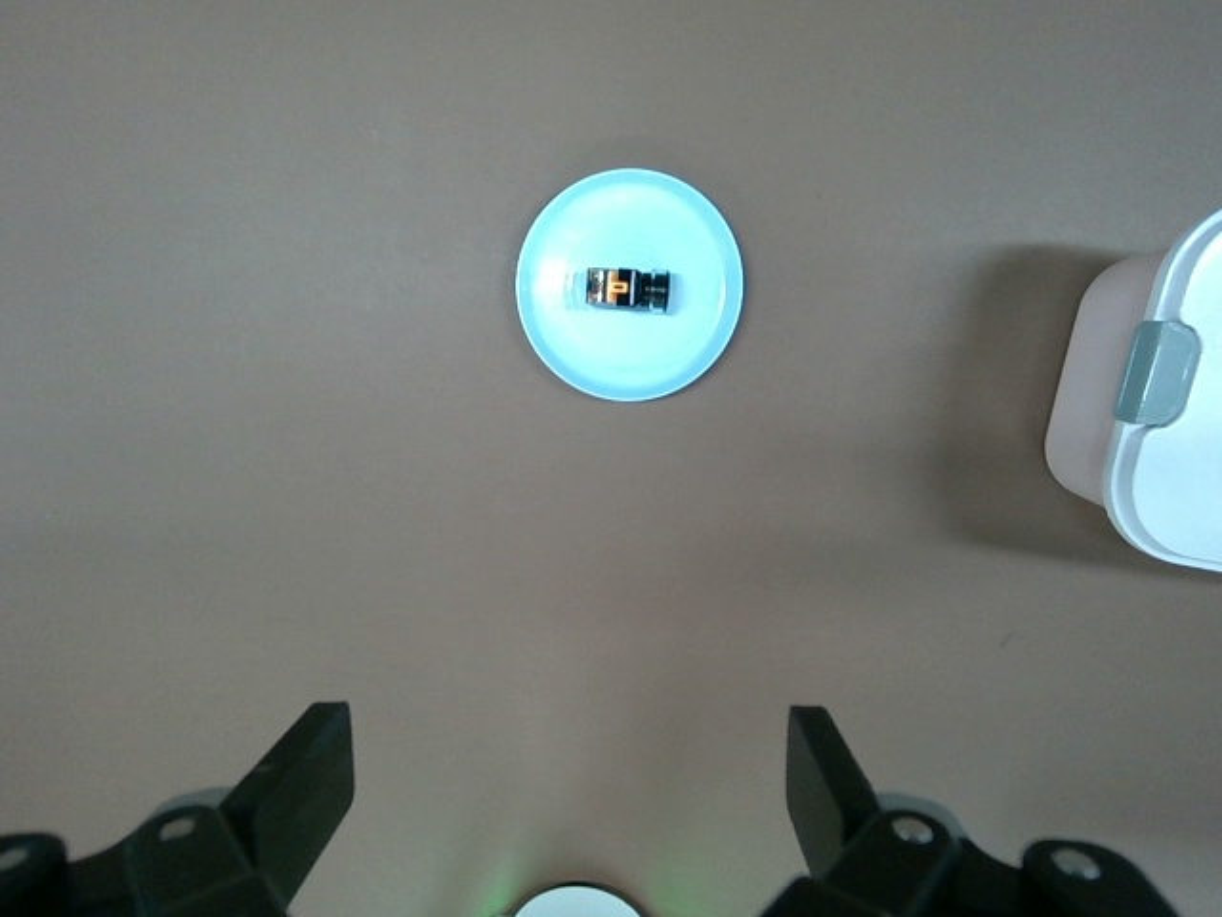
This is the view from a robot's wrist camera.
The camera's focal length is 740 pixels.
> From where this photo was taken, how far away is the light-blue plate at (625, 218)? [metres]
about 0.605 m
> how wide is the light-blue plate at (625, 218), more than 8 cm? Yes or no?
yes
